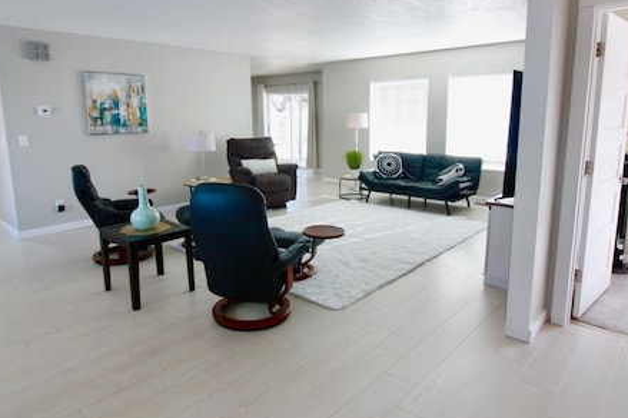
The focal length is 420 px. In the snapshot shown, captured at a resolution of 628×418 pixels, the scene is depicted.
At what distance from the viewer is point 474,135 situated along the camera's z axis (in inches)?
271

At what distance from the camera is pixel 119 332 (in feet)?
9.46

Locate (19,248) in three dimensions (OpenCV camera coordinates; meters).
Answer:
(-3.29, 0.43, 4.79)

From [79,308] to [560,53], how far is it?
12.3 ft

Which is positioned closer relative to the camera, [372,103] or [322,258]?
[322,258]

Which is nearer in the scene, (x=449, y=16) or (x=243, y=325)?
(x=243, y=325)

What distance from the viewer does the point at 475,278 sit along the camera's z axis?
3.75m

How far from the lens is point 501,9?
4.10m

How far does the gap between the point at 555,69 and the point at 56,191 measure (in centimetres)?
556

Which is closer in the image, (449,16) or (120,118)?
(449,16)

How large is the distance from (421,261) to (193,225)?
7.55 feet

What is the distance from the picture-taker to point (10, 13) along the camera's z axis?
4183 mm

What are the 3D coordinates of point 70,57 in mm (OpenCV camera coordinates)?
(-3030, -1888, 5261)

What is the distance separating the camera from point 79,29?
4.99 metres

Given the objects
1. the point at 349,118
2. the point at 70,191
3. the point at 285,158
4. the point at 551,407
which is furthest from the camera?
the point at 285,158

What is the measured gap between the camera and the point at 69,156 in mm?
5437

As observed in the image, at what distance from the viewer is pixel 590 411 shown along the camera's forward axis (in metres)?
2.08

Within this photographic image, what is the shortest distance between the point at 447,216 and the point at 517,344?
133 inches

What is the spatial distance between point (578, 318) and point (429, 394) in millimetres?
1513

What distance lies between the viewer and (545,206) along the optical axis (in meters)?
2.70

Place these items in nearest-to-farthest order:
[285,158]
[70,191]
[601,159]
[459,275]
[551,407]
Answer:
[551,407] → [601,159] → [459,275] → [70,191] → [285,158]

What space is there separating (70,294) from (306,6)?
10.7ft

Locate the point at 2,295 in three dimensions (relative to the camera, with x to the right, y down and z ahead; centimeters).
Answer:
(-254, 70, 351)
